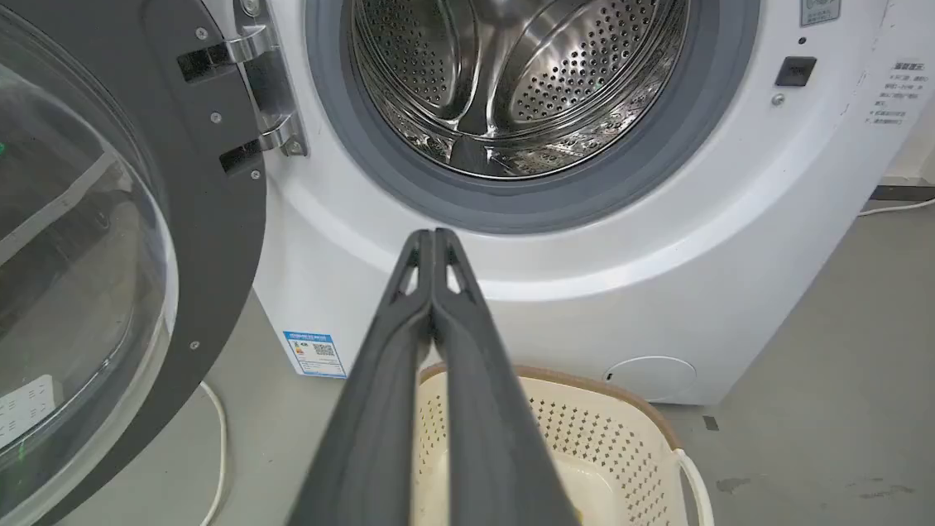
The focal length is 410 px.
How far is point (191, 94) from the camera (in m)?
0.293
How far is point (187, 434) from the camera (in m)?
0.604
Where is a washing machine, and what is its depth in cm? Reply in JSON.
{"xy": [227, 102], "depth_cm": 31.4}
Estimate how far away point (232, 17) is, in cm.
32.6
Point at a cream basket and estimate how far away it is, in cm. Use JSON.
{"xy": [620, 461], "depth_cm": 49.7}
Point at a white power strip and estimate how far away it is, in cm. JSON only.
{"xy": [21, 407], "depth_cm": 29.4}
